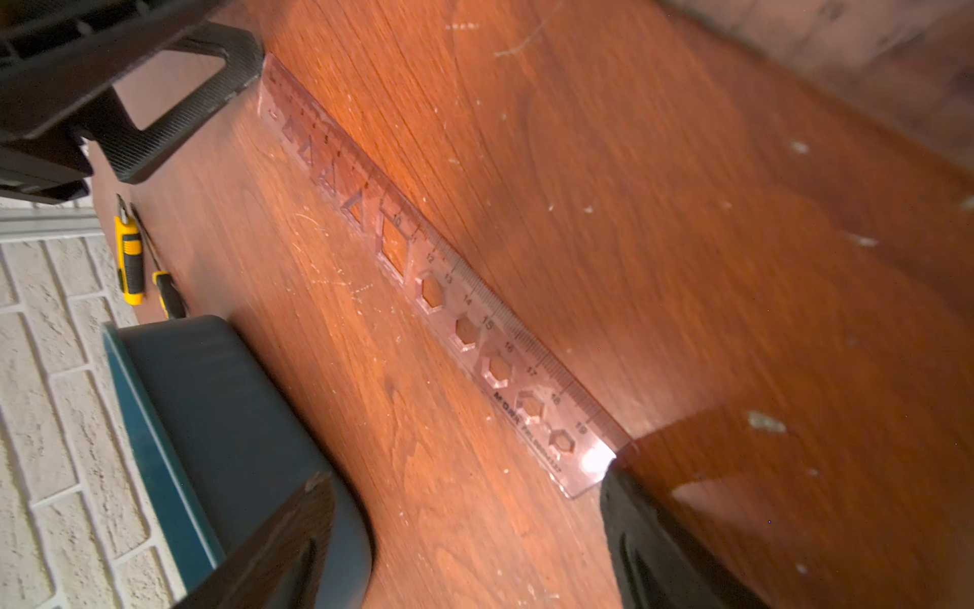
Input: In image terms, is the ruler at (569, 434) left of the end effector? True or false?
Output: False
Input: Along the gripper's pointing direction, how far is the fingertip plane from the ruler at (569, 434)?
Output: 1.1cm
